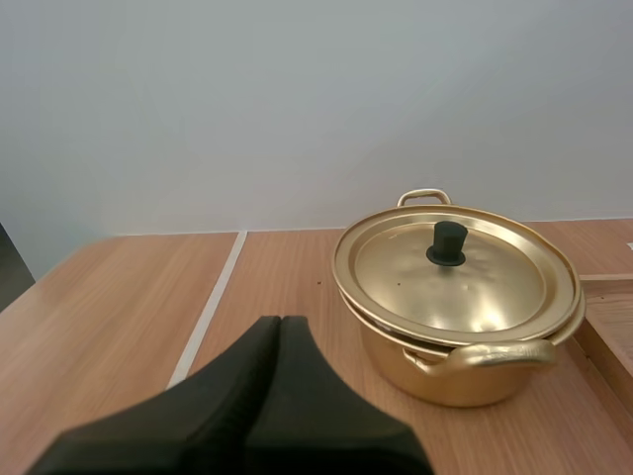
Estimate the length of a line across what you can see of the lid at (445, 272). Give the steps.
Physical span ≈ 16.8 cm
Opposite edges: (345, 231), (564, 322)
Apparent span = √((564 − 345)² + (322 − 231)²) = 237 px
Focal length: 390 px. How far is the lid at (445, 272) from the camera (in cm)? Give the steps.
Distance = focal length × physical span / apparent span = 390 × 16.8 / 237 = 27.6 cm
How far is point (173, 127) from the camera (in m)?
0.445
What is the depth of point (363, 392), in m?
0.276
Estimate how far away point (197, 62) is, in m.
0.407
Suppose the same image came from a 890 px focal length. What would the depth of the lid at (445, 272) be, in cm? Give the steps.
Distance = focal length × physical span / apparent span = 890 × 16.8 / 237 = 63.1 cm
